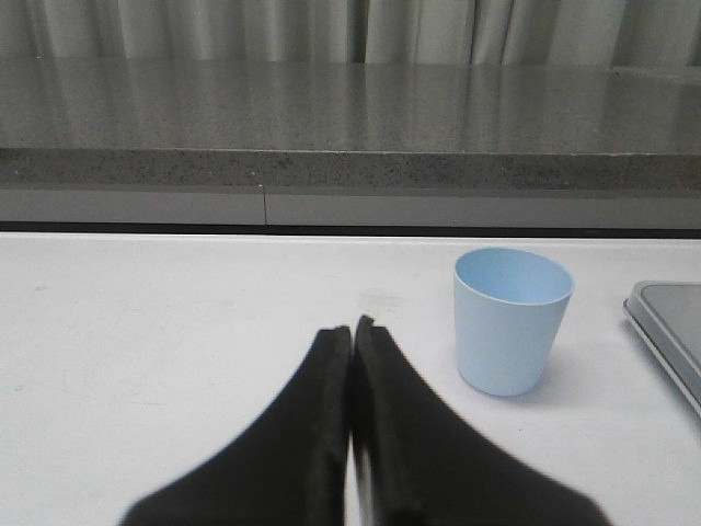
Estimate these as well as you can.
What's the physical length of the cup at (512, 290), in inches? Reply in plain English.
The estimated length of the cup at (512, 290) is 4.0 inches.
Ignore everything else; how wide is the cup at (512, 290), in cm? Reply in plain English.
From the image, the width of the cup at (512, 290) is estimated at 6.6 centimeters.
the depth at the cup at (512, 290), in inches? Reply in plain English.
Measured from the camera, the cup at (512, 290) is 15.5 inches away.
